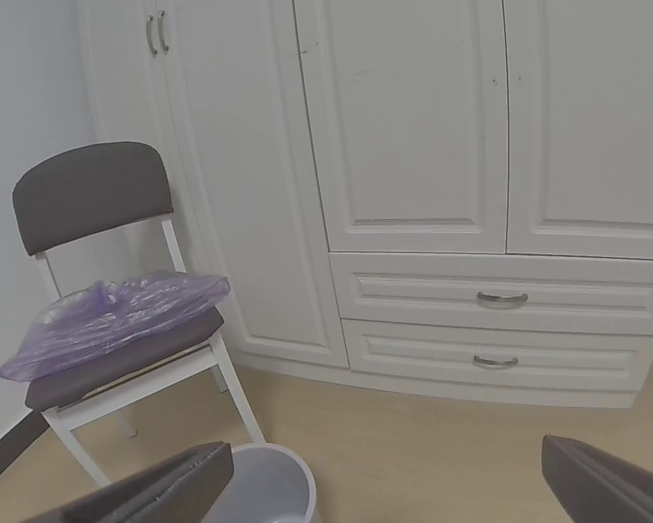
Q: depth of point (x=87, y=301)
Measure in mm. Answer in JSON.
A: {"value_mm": 638}
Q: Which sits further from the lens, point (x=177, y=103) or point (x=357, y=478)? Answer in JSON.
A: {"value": "point (x=177, y=103)"}
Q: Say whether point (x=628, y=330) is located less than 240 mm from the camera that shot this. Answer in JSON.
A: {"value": false}
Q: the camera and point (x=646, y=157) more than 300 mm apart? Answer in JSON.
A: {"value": true}
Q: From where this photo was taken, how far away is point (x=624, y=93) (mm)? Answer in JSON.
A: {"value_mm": 413}
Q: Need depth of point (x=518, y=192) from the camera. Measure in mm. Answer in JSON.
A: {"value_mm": 570}
